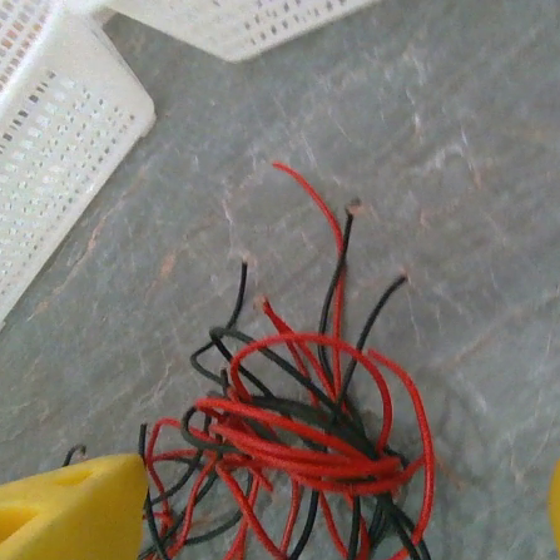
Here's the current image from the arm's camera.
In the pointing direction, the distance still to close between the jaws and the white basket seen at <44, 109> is 27.9 centimetres.
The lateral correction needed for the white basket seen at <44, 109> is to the left.
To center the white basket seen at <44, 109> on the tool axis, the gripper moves 20.4 centimetres left and 4.3 centimetres up.
